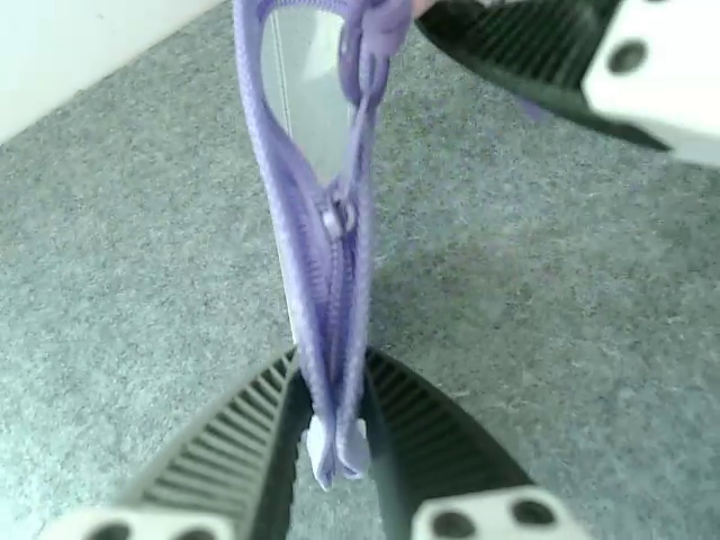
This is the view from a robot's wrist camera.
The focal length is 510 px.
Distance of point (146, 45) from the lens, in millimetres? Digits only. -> 418
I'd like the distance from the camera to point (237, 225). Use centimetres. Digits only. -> 34.9
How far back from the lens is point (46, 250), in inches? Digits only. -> 14.5
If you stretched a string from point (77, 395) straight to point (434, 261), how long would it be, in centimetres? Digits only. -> 24.3
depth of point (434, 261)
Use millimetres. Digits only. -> 317
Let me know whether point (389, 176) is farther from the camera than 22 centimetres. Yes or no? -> yes
